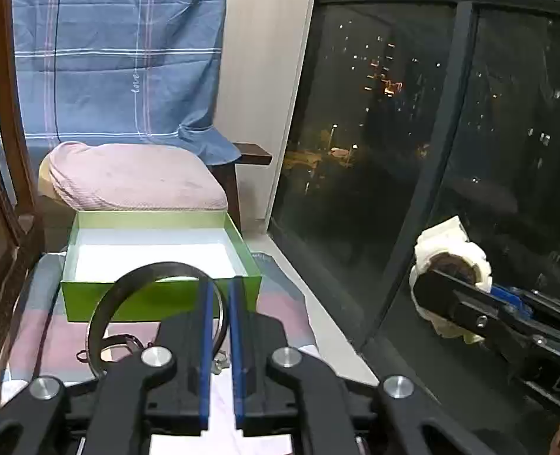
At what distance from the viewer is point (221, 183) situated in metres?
1.244

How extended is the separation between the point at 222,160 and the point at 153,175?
0.438 metres

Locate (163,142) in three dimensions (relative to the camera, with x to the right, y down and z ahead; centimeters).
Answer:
(-39.2, -28.6, 115.3)

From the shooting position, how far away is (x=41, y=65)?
904 millimetres

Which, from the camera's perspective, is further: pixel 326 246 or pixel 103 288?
pixel 326 246

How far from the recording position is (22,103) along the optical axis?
0.886 meters

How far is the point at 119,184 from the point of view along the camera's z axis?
658 millimetres

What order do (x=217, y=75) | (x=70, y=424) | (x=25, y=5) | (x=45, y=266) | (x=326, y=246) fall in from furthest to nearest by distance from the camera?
(x=326, y=246) → (x=217, y=75) → (x=25, y=5) → (x=45, y=266) → (x=70, y=424)

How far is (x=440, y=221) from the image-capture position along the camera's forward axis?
882 mm

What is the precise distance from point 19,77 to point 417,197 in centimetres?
126.8

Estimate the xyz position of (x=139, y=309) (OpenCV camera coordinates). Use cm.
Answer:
(-18.6, 11.5, 45.3)

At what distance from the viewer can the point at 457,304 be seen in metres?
0.143

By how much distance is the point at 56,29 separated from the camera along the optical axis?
2.883ft

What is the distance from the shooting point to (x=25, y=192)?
0.439 meters

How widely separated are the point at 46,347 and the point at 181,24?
1.118 metres

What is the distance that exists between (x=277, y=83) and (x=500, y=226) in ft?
3.312

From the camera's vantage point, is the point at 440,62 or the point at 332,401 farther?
the point at 440,62

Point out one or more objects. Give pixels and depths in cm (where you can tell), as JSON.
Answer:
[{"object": "cream watch", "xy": [453, 245], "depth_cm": 16.2}, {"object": "blue checked sheet", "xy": [112, 39], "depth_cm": 99.4}, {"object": "striped cloth", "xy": [292, 311], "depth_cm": 56.0}, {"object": "thin dark bangle", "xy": [124, 283]}, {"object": "open green box", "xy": [159, 298], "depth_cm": 45.6}, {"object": "pink cushion", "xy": [136, 177], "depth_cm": 70.9}]
